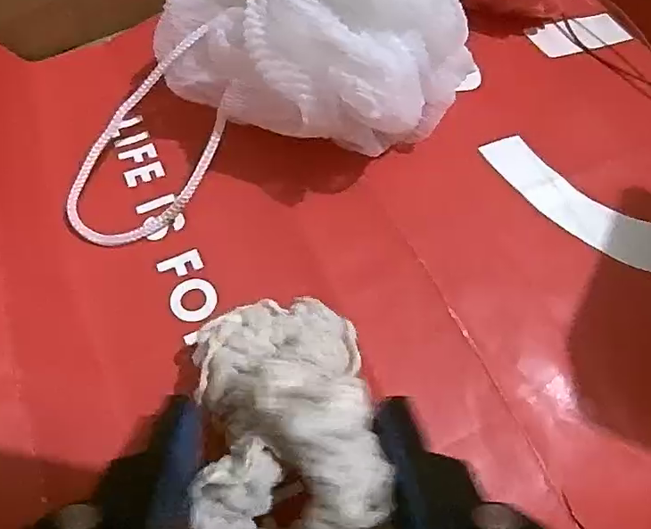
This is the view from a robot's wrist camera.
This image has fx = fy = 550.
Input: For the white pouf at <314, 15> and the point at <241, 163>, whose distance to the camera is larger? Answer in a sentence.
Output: Checking the white pouf at <314, 15> against the point at <241, 163>, the farther from the camera turns out to be the point at <241, 163>.
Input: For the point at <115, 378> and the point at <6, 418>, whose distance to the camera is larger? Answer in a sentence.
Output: Checking the point at <115, 378> against the point at <6, 418>, the farther from the camera turns out to be the point at <115, 378>.
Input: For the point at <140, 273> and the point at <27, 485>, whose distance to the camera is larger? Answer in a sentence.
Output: Checking the point at <140, 273> against the point at <27, 485>, the farther from the camera turns out to be the point at <140, 273>.
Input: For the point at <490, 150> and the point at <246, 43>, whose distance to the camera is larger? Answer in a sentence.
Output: Checking the point at <490, 150> against the point at <246, 43>, the farther from the camera turns out to be the point at <490, 150>.
